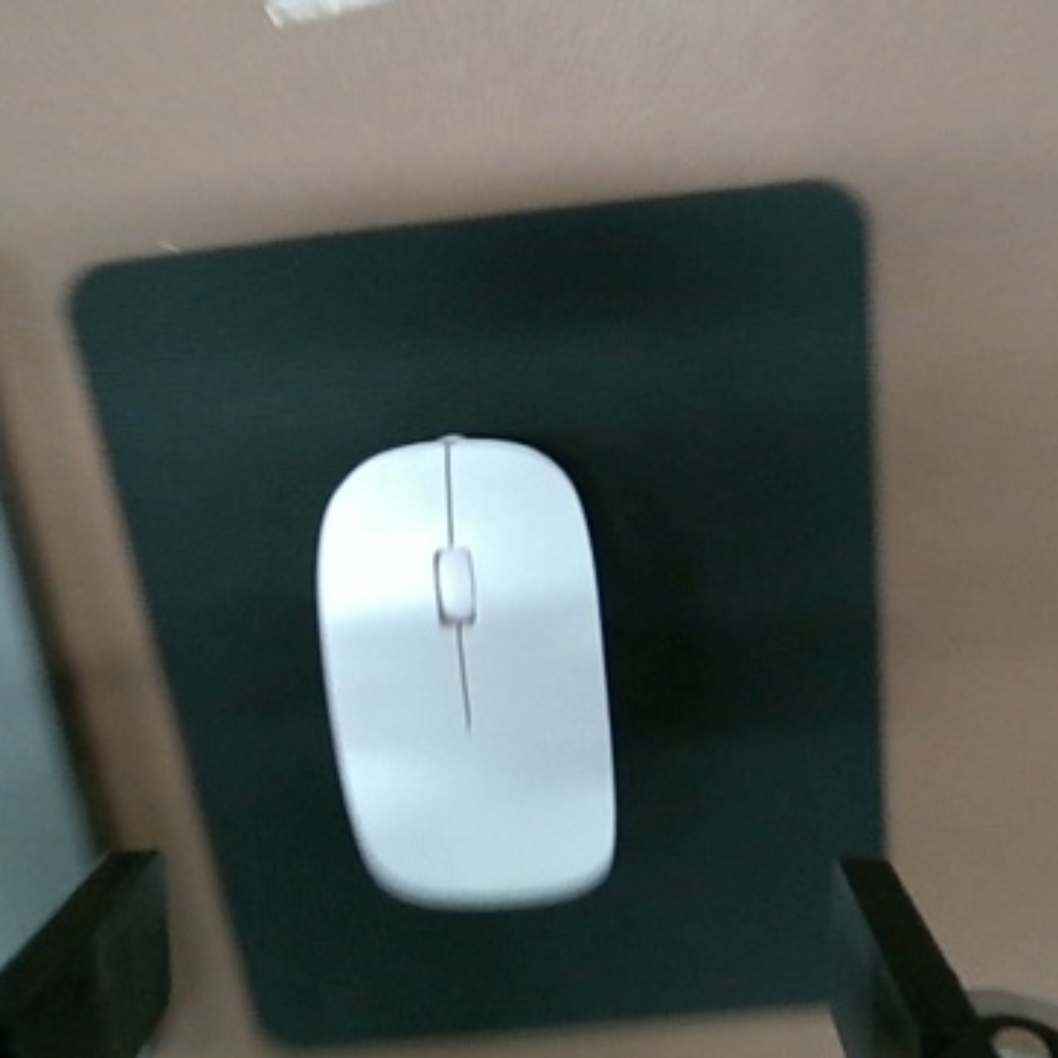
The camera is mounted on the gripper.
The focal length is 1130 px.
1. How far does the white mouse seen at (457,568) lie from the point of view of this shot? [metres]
about 0.246 metres
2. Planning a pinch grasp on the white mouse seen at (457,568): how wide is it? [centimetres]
about 6.2 centimetres
